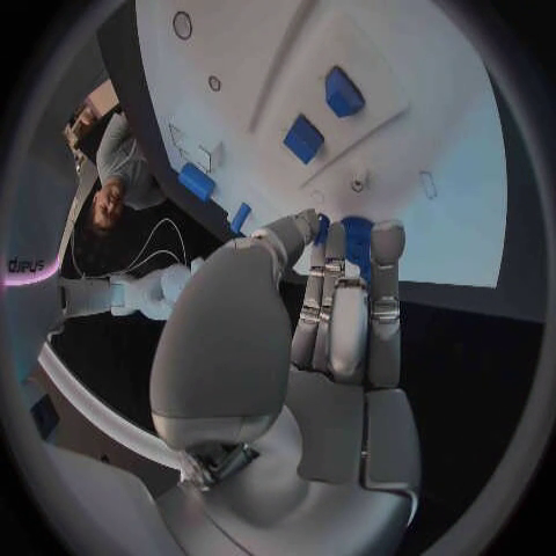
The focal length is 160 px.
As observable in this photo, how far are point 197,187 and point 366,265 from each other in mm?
267

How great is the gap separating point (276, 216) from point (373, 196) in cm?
14.0

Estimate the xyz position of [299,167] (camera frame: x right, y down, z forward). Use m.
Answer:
(0.018, -0.079, 0.126)

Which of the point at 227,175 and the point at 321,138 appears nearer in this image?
the point at 321,138

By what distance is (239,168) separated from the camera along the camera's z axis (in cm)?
17.4

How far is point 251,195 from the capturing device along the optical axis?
0.684 ft

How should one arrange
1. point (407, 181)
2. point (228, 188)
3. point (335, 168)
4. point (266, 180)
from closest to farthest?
point (407, 181), point (335, 168), point (266, 180), point (228, 188)

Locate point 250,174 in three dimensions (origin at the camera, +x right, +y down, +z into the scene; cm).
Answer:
(-3.5, -10.1, 17.3)

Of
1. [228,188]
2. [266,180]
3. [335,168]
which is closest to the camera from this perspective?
[335,168]

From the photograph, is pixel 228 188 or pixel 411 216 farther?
pixel 228 188

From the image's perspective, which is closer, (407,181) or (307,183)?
(407,181)

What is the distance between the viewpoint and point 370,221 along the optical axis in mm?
133

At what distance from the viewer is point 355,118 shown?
0.067 m

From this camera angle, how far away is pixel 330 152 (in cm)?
9.5

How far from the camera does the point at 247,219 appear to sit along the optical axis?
275 mm

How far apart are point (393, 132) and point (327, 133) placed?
0.142ft

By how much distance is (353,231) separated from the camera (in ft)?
0.460

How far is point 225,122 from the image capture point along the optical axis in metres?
0.118

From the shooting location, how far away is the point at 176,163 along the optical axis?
0.247 meters

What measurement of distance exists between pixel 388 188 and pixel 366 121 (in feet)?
0.161

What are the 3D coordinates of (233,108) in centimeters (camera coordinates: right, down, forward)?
(-4.0, -11.6, 10.0)

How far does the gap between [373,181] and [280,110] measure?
0.269ft

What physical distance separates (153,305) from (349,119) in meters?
0.449
